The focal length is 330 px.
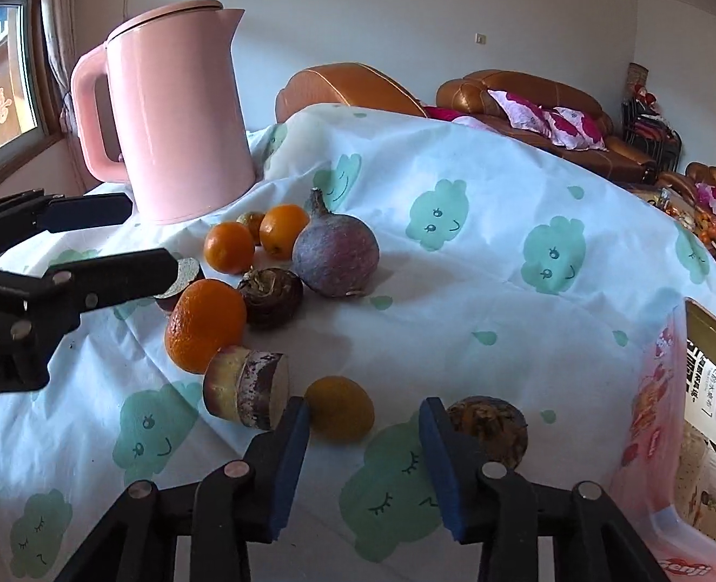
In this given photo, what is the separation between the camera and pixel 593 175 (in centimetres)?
20.3

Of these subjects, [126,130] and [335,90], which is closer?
[126,130]

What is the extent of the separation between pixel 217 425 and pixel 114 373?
0.080m

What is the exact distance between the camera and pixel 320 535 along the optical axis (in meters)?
0.098

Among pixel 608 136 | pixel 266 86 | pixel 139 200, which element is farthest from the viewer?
pixel 608 136

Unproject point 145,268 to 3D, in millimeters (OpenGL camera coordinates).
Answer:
(-78, 10, -104)

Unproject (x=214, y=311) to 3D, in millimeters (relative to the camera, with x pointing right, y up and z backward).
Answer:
(-64, -8, -139)

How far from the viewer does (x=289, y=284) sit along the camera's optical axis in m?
0.178

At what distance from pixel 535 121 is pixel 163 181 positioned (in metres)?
2.300

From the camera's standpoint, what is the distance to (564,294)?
0.631 ft

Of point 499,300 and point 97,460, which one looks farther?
point 499,300

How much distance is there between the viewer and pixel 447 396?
0.475ft

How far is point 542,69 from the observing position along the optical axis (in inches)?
87.03

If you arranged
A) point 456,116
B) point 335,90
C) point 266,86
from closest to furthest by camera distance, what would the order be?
1. point 335,90
2. point 456,116
3. point 266,86

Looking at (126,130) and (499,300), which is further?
(126,130)

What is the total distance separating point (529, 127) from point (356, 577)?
2.359 m

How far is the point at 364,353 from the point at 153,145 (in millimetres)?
266

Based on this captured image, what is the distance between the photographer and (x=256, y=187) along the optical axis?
1.057 ft

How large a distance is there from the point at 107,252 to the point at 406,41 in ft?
8.167

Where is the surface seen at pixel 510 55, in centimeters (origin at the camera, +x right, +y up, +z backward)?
(127.5, 205.9, -209.6)

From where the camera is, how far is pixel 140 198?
281mm

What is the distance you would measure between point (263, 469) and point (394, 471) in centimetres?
6.6

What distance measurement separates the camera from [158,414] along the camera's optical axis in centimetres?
13.3
